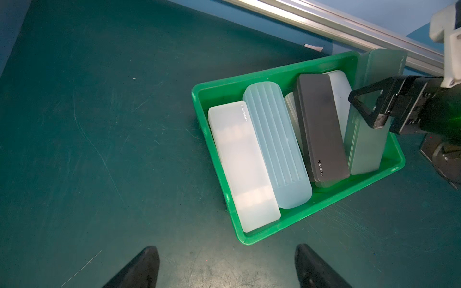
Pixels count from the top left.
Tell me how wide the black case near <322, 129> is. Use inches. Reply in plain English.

The width across the black case near <322, 129> works out to 3.1 inches.

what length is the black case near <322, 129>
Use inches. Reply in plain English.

The maximum extent of the black case near <322, 129> is roughly 7.9 inches.

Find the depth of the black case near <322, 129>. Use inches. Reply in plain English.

The black case near <322, 129> sits 12.0 inches from the camera.

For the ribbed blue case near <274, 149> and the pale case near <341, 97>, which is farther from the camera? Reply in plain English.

Of the ribbed blue case near <274, 149> and the pale case near <341, 97>, the one farther from the camera is the pale case.

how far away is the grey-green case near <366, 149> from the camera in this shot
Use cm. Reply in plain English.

From the lens, the grey-green case near <366, 149> is about 30.0 centimeters away.

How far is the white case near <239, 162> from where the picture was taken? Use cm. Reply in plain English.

In this image, the depth of the white case near <239, 162> is roughly 25.7 centimeters.

